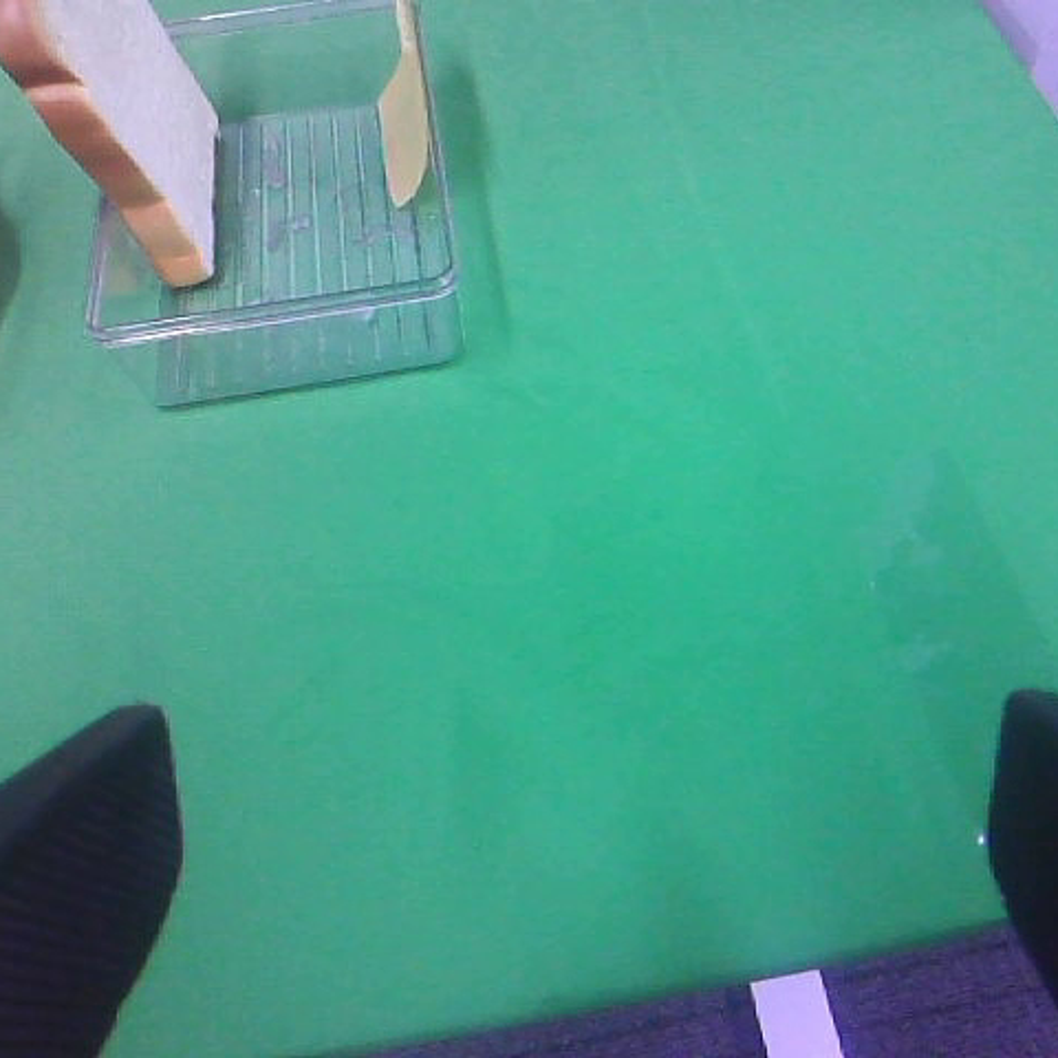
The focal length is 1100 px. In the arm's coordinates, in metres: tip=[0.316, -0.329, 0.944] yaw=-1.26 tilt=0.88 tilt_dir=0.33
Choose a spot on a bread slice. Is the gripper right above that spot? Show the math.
Bread slice: at (100, 67)
Where the gripper would land: (572, 979)
Gap right in the image ≈ -0.167 m
Gap up in the image ≈ 0.293 m
Image right, in the arm's axes = (cos(yaw), sin(yaw)) = (cos(-1.26), sin(-1.26)) = (0.306, -0.952)
Image up, in the arm's axes = (-sin(yaw), cos(yaw)) = (0.952, 0.306)
Move = gap right × image right + gap up × image up = -0.167 × (0.306, -0.952) + 0.293 × (0.952, 0.306) = (0.228, 0.249) m
Goal = tip + move = (0.316, -0.329) + (0.228, 0.249) = (0.544, -0.080) m
Distance to move = √(0.228² + 0.249²) = 0.338 m
Lined up (within 0.02 m)? 0.338 ≥ 0.02, so no
